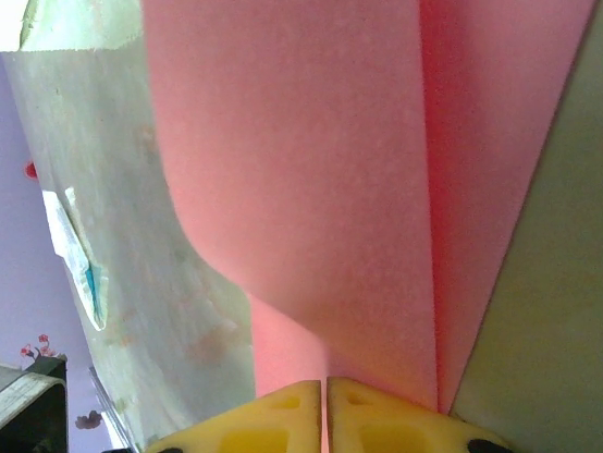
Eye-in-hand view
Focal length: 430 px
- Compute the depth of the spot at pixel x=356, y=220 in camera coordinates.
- 2.9 inches
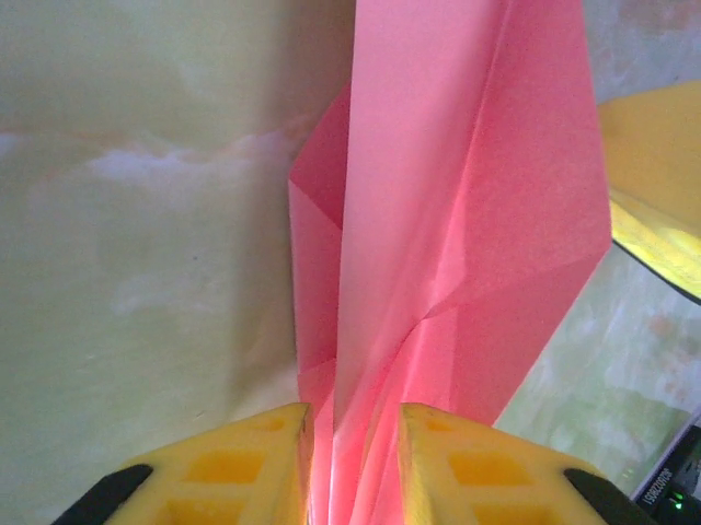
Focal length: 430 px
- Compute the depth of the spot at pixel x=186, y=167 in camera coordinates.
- 2.9 inches
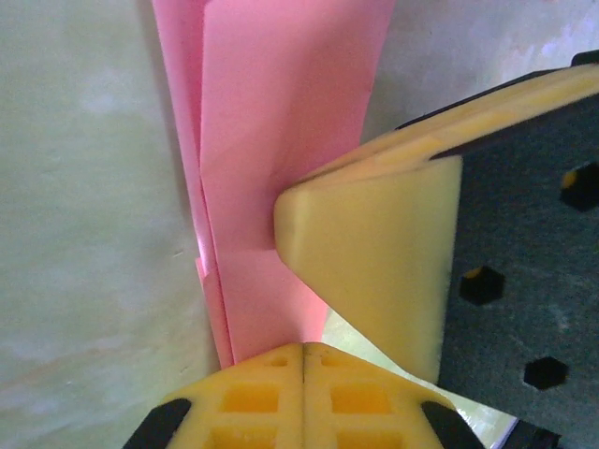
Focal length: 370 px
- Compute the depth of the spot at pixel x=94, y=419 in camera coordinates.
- 2.5 inches
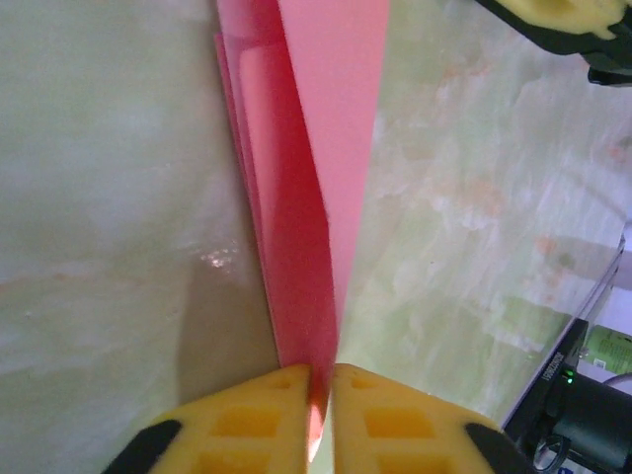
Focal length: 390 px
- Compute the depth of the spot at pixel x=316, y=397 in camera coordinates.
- 3.4 inches
